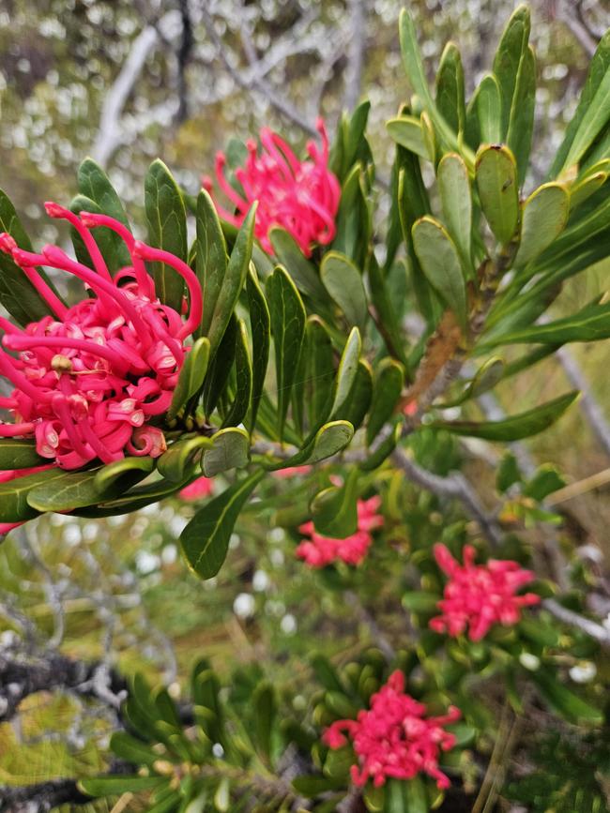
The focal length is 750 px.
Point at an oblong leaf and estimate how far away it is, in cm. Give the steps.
Position in the image: (215, 528)
Opposite edges: (190, 569), (260, 469)
Span in the image = √((260 - 190)² + (569 - 469)²) = 122 px
Real span ≈ 3.9 cm
Distance = focal length · real span / span in the image = 750 · 3.9 / 122 = 24.0 cm
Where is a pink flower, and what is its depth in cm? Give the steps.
Position in the image: (284, 190)
Opposite edges: (216, 157), (334, 216)
Span in the image = √((334 - 216)² + (216 - 157)²) = 132 px
Real span ≈ 5.3 cm
Distance = focal length · real span / span in the image = 750 · 5.3 / 132 = 30.1 cm
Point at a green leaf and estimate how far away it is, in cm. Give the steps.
Position in the image: (285, 337)
Opposite edges: (280, 265), (282, 438)
Span in the image = √((282 - 280)² + (438 - 265)²) = 173 px
Real span ≈ 5.7 cm
Distance = focal length · real span / span in the image = 750 · 5.7 / 173 = 24.7 cm
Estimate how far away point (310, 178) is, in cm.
30.1
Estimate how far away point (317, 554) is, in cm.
44.9
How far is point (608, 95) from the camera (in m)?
0.245
